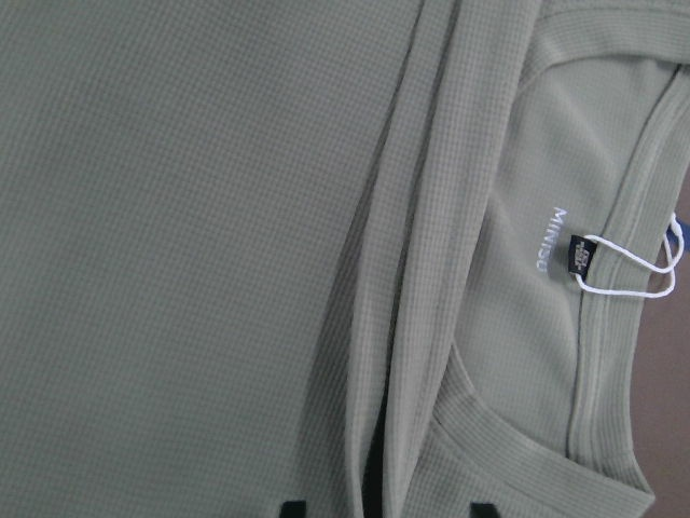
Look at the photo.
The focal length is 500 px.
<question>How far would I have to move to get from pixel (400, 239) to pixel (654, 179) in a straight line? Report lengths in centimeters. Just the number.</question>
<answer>11</answer>
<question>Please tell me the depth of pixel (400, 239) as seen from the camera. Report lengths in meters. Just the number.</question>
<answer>0.17</answer>
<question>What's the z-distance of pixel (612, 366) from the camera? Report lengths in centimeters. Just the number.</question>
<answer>19</answer>
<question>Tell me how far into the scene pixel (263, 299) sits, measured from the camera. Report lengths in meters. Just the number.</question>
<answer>0.17</answer>
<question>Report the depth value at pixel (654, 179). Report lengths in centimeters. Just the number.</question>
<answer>19</answer>
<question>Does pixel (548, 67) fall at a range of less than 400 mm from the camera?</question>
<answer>yes</answer>
